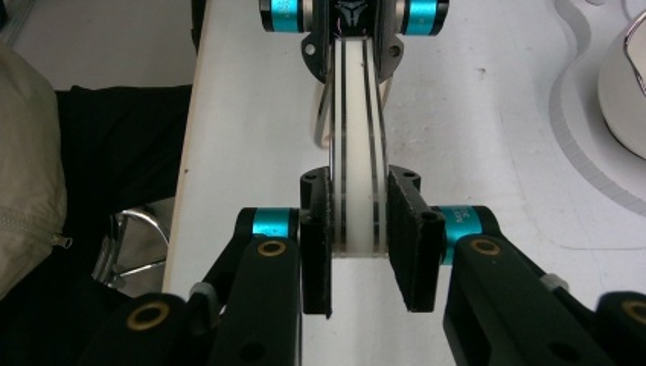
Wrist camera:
Q1. What's the depth to the bar at column 354, row 138? Give it in cm. Number only.
A1. 10.5

Q2. Estimate the distance from the camera to the point at column 447, row 232. Give it in cm. Number only.
A2. 7.9

Q3. Could you estimate how far the point at column 633, row 128 is from the camera? Give it in cm. Number only.
A3. 22.6

